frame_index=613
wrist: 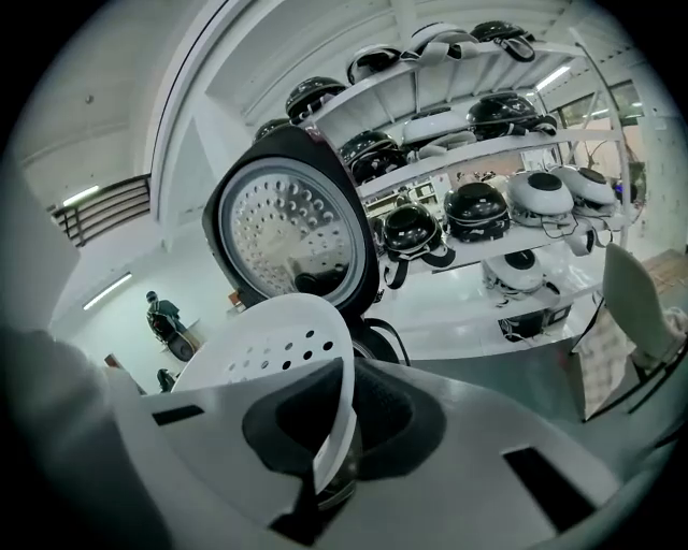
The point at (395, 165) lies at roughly 59.9cm from the camera.
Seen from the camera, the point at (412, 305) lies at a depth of 116.9cm.
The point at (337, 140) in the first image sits 89.4cm from the camera.
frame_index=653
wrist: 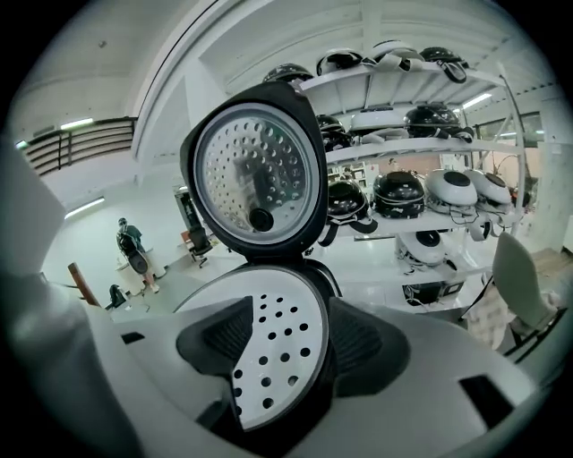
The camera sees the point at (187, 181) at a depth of 22.5cm.
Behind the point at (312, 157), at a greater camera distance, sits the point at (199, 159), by 4.5cm.
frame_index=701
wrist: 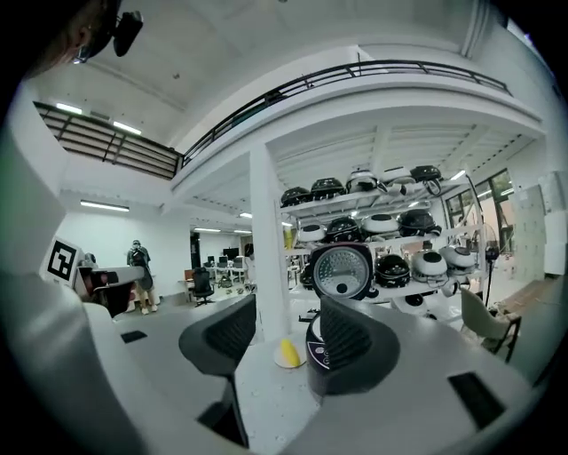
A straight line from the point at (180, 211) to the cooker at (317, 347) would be 493.4cm long.
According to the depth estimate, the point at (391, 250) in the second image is 107.5cm from the camera.
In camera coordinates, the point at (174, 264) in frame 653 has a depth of 317.7cm.
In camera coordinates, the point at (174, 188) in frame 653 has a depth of 377.4cm.
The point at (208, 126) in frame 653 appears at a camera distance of 16.8cm.
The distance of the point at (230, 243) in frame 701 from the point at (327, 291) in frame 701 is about 672.1cm.
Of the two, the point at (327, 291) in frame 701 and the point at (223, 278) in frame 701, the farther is the point at (223, 278) in frame 701.
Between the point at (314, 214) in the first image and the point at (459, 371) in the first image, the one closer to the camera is the point at (314, 214) in the first image.
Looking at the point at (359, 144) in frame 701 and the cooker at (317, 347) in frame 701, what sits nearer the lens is the cooker at (317, 347) in frame 701.
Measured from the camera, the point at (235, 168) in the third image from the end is 15.6cm away.
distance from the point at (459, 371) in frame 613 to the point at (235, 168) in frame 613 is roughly 137.3cm
